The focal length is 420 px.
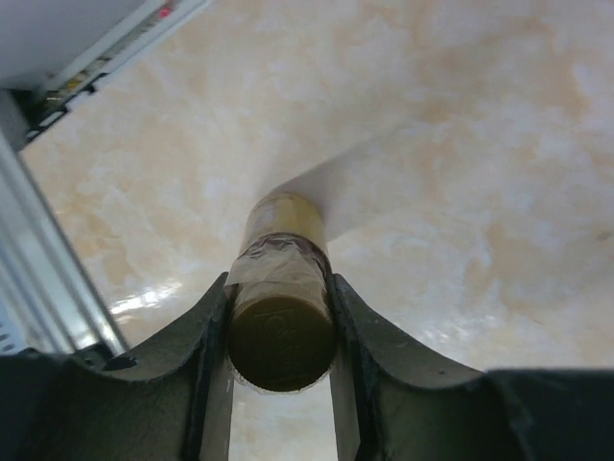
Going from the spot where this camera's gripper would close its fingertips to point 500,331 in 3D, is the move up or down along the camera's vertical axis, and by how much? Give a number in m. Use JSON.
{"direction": "down", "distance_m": 0.039}

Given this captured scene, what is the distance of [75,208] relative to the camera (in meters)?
0.29

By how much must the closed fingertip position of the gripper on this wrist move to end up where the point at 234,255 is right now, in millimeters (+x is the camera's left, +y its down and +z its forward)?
(40, -3, 123)

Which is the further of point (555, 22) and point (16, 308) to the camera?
point (16, 308)

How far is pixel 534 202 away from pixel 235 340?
0.18 metres

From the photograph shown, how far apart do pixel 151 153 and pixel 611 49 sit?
10.06 inches

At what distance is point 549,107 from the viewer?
0.686ft

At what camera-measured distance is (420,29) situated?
21.4 centimetres

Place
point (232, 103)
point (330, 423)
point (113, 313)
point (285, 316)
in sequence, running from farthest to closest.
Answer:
1. point (113, 313)
2. point (330, 423)
3. point (232, 103)
4. point (285, 316)

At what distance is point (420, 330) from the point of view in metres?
0.25

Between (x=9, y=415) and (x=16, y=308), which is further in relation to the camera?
(x=16, y=308)

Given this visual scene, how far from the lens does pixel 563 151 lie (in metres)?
0.21

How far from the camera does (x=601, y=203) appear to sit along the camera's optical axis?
0.21 metres

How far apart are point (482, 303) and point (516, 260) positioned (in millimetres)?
30

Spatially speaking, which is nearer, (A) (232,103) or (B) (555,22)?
(B) (555,22)

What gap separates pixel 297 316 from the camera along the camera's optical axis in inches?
4.26

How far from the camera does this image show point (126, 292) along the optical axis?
30.2 centimetres

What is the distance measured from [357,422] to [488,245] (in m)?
0.17

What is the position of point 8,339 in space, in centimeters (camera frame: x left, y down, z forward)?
(25.7, 9.4, 34.0)

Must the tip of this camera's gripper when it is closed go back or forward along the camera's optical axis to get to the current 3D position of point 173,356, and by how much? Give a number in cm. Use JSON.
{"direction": "back", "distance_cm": 7.3}

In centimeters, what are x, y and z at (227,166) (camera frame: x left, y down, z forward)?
(5.0, -4.0, 25.8)

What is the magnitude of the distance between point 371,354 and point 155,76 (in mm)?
236

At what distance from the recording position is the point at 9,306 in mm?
330

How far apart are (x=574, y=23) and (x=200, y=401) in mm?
229

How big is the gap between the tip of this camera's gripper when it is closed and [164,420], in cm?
9.7

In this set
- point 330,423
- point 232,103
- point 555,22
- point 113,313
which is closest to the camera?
point 555,22

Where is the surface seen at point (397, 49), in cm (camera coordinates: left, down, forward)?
(-4.7, -9.4, 21.8)
